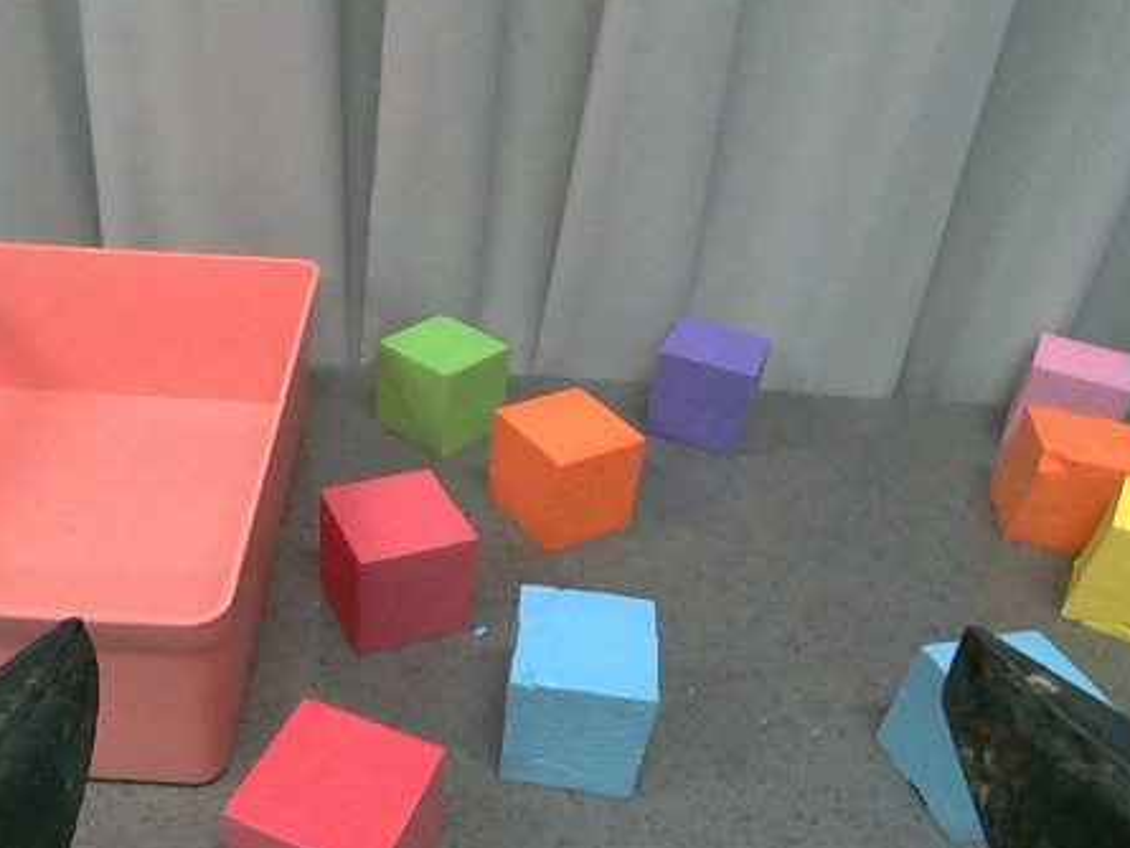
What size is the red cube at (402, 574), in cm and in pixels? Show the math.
Physical size ~ 8.1 cm
Opposite edges: (383, 479), (416, 641)
Apparent size = sqrt((416 - 383)**2 + (641 - 479)**2) = 165 px
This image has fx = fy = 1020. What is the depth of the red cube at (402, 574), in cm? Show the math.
Depth = focal length * physical size / apparent size = 1020 * 8.1 / 165 = 50.1 cm
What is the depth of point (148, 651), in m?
0.371
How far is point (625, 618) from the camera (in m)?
0.435
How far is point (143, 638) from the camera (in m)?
0.366
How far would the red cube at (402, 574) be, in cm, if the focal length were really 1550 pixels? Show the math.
Depth = focal length * physical size / apparent size = 1550 * 8.1 / 165 = 76.1 cm
